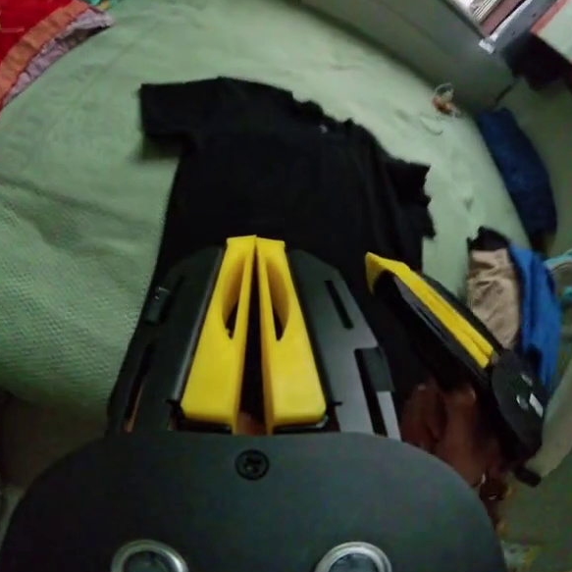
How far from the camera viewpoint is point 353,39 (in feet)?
3.970

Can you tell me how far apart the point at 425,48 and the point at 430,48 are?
0.041m

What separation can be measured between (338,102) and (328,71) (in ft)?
0.789

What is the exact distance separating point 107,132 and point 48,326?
1.299ft

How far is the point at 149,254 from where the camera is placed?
0.427m

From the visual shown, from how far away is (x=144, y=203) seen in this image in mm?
434

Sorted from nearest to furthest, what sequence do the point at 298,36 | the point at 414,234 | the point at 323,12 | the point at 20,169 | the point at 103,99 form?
the point at 20,169 → the point at 103,99 → the point at 414,234 → the point at 298,36 → the point at 323,12

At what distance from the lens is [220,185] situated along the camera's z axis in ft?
1.657

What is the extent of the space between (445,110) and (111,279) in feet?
6.191

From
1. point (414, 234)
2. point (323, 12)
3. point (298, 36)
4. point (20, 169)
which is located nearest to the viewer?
point (20, 169)

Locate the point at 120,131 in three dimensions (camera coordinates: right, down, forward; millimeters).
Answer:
(-339, -314, 444)

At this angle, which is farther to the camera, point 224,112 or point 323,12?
point 323,12

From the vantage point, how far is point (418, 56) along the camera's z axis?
144.8cm

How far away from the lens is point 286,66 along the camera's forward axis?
2.515 feet

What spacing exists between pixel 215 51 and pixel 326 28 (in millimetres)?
956

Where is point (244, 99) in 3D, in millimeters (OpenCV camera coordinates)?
(-96, -466, 587)

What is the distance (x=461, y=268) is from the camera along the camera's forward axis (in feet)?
2.605

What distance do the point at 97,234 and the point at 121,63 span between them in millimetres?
520

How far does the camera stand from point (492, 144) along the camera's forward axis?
1529 mm

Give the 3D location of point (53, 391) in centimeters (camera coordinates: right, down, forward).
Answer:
(-36.8, 18.5, 33.0)

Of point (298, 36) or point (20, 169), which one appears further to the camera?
point (298, 36)

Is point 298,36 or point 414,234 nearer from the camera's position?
point 414,234

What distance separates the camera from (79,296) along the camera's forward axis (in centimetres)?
36.5
